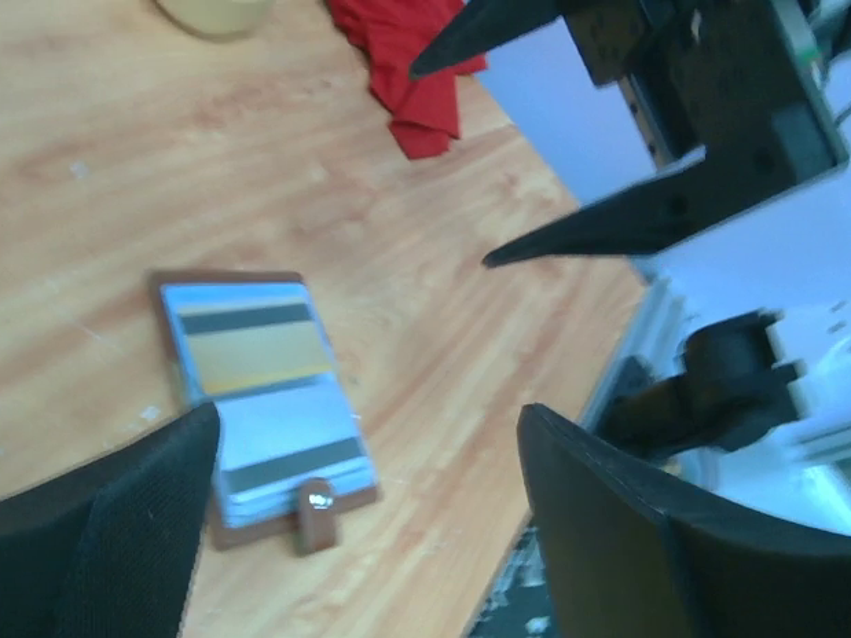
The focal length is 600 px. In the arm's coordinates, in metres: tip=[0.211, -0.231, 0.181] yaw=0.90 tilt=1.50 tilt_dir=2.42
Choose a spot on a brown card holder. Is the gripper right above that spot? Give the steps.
Brown card holder: pixel (314, 519)
Going straight down, the gripper lands at: (162, 557)
Gap right in the picture: about 0.068 m
Gap up in the picture: about 0.027 m
Picture right, in the arm's axes = (cos(yaw), sin(yaw)) = (cos(0.90), sin(0.90)) = (0.622, 0.783)
Picture up, in the arm's axes = (-sin(yaw), cos(yaw)) = (-0.783, 0.622)
Move = gap right * picture right + gap up * picture up = 0.068 * (0.622, 0.783) + 0.027 * (-0.783, 0.622) = (0.021, 0.070) m
New position = tip + move = (0.211, -0.231) + (0.021, 0.070) = (0.232, -0.161) m
Length of the move = sqrt(0.021^2 + 0.070^2) = 0.073 m
Lined up (within 0.02 m)? 0.073 >= 0.02, so no
